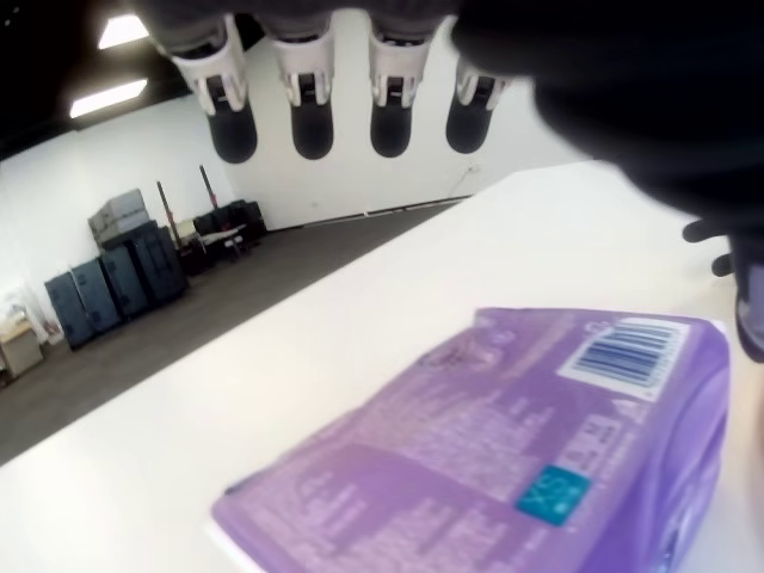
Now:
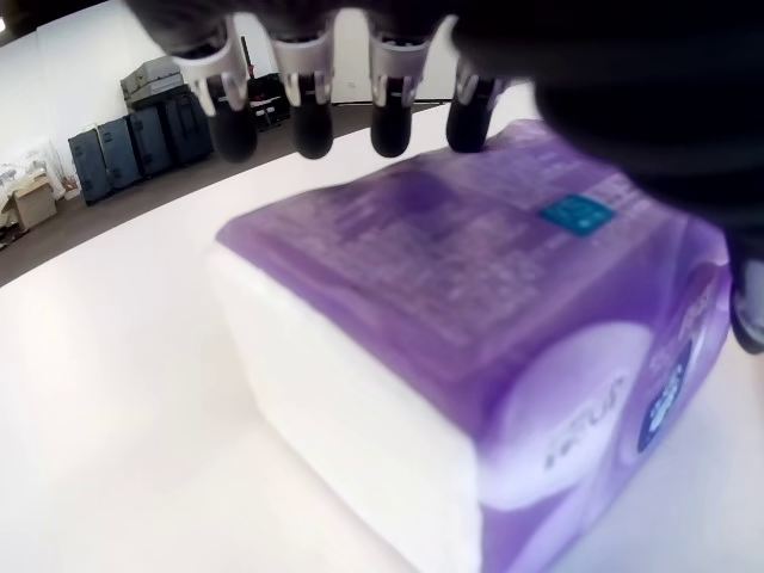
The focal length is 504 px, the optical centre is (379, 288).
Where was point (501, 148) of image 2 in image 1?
[471, 400]
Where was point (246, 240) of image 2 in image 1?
[242, 530]
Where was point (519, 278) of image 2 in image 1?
out of view
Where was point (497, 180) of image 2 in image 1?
[473, 458]
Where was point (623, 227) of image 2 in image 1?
[599, 497]
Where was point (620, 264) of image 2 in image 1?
[594, 546]
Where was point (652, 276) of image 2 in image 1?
[626, 541]
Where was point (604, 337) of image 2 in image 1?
out of view
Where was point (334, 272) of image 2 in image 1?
out of view
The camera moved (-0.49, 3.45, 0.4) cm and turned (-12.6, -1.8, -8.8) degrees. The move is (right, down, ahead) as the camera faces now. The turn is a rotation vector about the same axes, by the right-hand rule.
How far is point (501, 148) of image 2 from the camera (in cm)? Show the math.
Same point in image 1: (471, 400)
Lens distortion: too large to triangulate
Depth by eye: about 10.5 cm
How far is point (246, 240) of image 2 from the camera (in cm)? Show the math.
Same point in image 1: (242, 530)
Lens distortion: too large to triangulate
Depth by eye: about 9.5 cm
